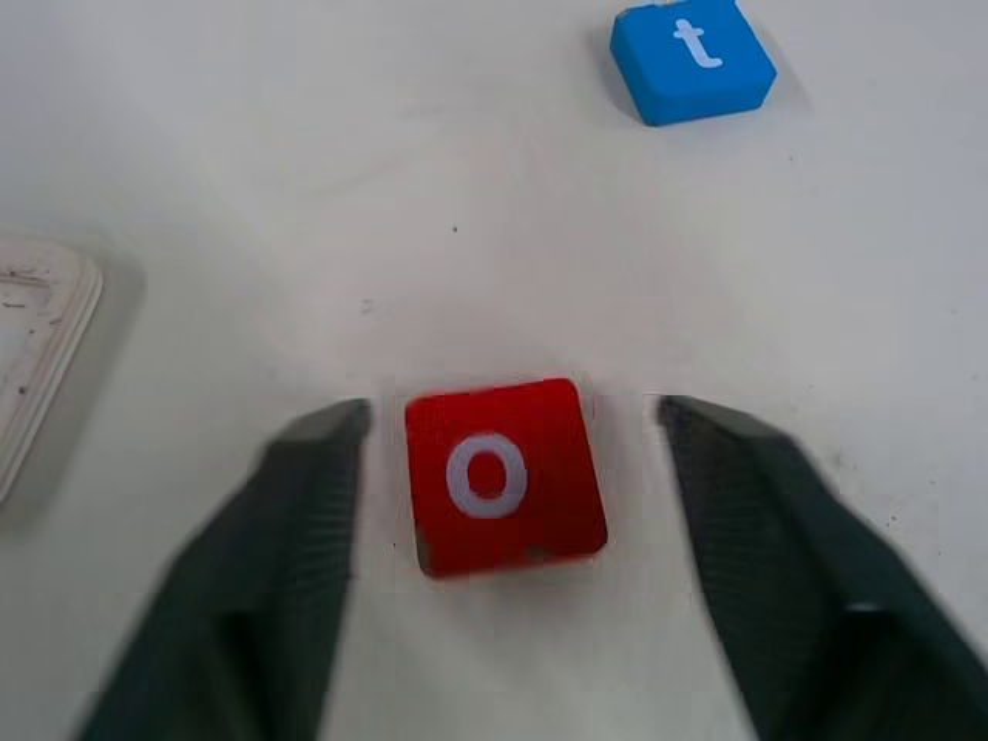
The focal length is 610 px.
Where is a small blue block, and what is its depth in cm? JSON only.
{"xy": [690, 60], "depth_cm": 15.4}
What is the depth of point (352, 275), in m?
0.140
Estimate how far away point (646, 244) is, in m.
0.140
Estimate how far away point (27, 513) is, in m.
0.121
